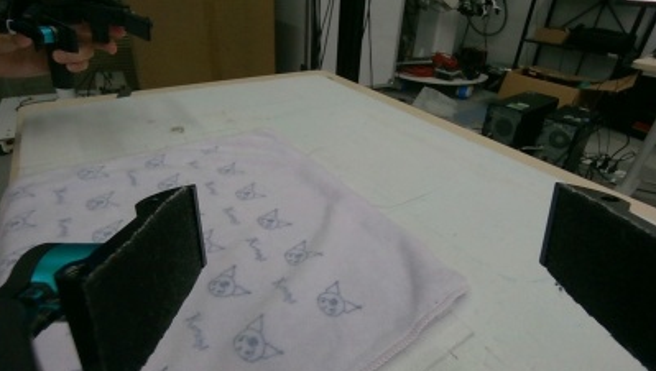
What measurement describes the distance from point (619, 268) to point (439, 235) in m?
0.246

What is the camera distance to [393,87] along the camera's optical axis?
9.713 feet

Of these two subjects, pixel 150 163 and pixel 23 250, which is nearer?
pixel 23 250

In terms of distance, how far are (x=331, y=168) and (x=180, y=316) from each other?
0.755ft

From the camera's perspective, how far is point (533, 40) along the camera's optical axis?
9.299 feet

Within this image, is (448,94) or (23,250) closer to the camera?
(23,250)

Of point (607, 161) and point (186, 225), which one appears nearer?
point (186, 225)

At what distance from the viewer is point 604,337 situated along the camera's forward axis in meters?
0.224

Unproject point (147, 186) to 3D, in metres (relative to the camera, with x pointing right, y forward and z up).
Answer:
(-0.179, 0.355, -0.001)

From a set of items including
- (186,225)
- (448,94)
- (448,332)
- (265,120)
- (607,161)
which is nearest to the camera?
(186,225)

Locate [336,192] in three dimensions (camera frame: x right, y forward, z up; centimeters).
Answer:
(0.8, 35.4, -0.7)

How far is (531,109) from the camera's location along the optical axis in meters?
1.612

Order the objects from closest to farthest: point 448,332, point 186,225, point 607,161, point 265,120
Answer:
point 186,225 < point 448,332 < point 265,120 < point 607,161

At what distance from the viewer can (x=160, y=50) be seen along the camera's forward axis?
5.766 feet

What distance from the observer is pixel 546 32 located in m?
2.792

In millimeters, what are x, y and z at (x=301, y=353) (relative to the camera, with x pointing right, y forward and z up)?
(-15, 204, -96)

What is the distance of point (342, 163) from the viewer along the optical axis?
419 mm

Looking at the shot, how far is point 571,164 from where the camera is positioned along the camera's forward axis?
170.7cm

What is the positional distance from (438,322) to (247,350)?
0.392 feet

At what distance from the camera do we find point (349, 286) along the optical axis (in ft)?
0.807

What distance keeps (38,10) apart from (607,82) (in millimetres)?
2930

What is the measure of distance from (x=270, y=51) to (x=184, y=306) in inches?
78.51

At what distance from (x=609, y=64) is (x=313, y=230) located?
10.652 ft
